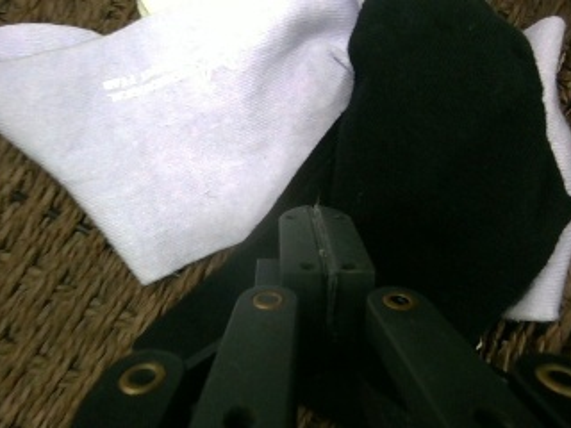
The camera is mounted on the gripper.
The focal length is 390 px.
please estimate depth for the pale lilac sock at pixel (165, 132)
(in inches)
It's 5.0 inches away.
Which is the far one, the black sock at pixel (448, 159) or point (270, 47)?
The farther one is point (270, 47).
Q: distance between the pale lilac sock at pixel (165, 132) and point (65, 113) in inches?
approx 1.3 inches
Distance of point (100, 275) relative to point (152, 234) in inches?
About 1.0 inches apart.
